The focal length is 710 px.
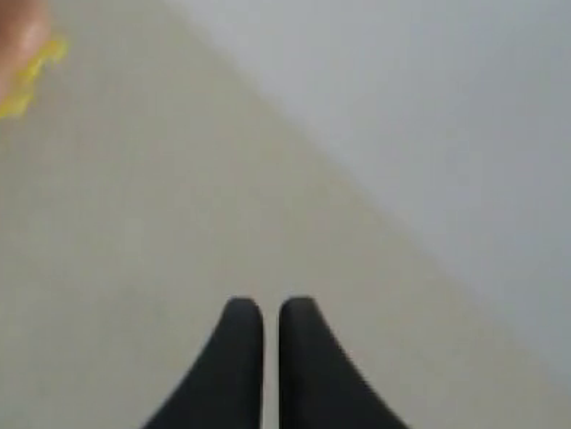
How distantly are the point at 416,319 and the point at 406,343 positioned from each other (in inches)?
1.11

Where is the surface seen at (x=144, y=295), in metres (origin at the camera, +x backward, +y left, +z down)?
(-0.414, 0.080, 0.046)

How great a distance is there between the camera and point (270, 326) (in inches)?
4.20

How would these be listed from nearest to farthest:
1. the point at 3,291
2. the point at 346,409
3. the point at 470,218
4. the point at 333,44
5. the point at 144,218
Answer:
the point at 346,409 → the point at 3,291 → the point at 144,218 → the point at 333,44 → the point at 470,218

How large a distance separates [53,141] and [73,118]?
0.02 metres

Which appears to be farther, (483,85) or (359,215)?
(359,215)

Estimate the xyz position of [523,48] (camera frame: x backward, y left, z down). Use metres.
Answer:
(-0.459, -0.154, -0.107)

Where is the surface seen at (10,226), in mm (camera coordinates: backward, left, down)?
(-368, 140, 6)

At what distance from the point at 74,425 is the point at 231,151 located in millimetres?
212

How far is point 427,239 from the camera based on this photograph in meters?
0.62

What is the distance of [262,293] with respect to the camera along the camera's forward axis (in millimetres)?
480

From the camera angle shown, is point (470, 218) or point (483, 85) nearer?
point (483, 85)

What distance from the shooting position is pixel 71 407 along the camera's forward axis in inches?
14.35

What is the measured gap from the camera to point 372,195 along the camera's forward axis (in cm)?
60.4

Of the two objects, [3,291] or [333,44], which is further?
[333,44]

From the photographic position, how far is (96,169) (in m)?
0.42

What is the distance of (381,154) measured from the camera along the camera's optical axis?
569 millimetres

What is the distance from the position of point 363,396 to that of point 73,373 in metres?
0.31

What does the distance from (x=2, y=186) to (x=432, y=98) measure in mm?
297

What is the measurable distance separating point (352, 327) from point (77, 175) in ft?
0.77

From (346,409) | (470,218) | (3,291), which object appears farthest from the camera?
(470,218)

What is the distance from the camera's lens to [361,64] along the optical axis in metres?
0.51

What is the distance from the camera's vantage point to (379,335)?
0.55 m
